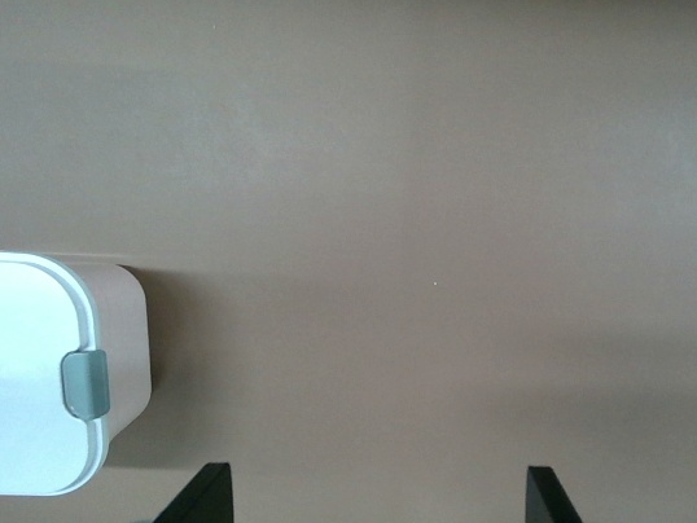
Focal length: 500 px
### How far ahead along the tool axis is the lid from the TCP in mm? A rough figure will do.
It's 291 mm.

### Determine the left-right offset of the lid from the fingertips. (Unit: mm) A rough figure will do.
Best guess: 319 mm to the left.

